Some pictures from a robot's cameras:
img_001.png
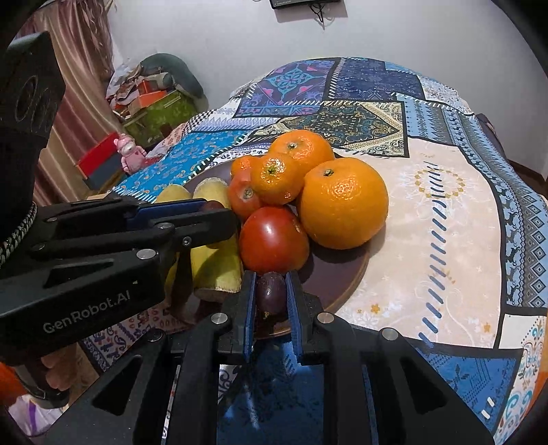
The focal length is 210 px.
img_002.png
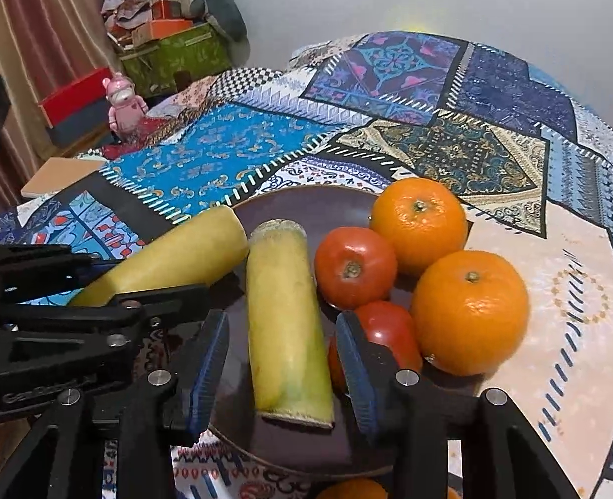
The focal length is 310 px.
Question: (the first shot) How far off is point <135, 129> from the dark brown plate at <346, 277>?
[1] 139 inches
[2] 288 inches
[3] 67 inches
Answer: 3

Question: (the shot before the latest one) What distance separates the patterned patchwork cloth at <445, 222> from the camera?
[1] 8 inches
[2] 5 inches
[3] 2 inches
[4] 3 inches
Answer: 2

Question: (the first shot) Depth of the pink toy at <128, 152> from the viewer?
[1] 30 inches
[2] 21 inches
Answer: 1

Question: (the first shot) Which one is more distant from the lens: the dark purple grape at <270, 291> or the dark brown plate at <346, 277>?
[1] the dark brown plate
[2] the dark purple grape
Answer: 1

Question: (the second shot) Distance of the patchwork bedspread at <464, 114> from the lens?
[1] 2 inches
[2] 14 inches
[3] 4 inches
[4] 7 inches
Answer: 2

